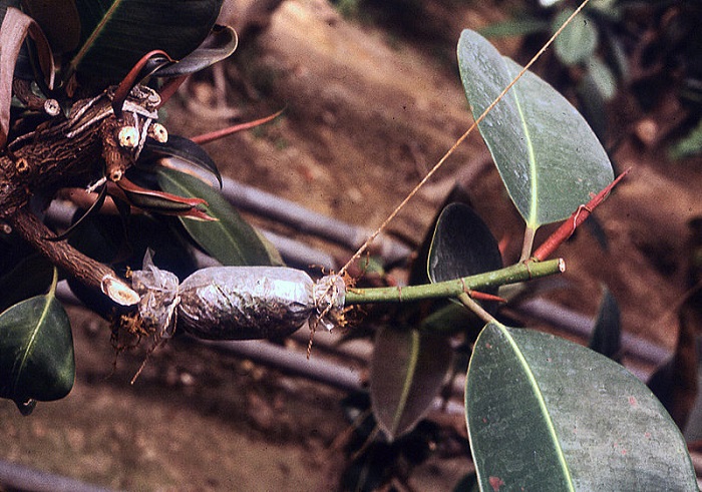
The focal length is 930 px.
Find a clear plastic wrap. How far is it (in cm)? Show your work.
Position in the image: (239, 302)
Opposite edges: (140, 300), (343, 304)
Apparent span = √((343 - 140)² + (304 - 300)²) = 203 px
Real span ≈ 14.2 cm
Depth = focal length · real span / apparent span = 930 · 14.2 / 203 = 65.1 cm
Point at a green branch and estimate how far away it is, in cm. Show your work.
Position in the image: (456, 285)
Opposite edges: (346, 301), (565, 267)
Apparent span = √((565 - 346)² + (301 - 267)²) = 222 px
Real span ≈ 16.3 cm
Depth = focal length · real span / apparent span = 930 · 16.3 / 222 = 68.3 cm
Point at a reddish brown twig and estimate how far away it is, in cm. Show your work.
Position in the image: (574, 221)
Opposite edges: (534, 260), (630, 167)
Apparent span = √((630 - 534)² + (260 - 167)²) = 134 px
Real span ≈ 10.0 cm
Depth = focal length · real span / apparent span = 930 · 10.0 / 134 = 69.4 cm
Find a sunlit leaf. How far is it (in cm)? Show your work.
Position in the image: (533, 136)
Opposite edges: (462, 32), (579, 204)
Apparent span = √((579 - 462)² + (204 - 32)²) = 208 px
Real span ≈ 17.2 cm
Depth = focal length · real span / apparent span = 930 · 17.2 / 208 = 76.9 cm
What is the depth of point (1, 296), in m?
0.758
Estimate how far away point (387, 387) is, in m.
0.973
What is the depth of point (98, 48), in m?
0.681
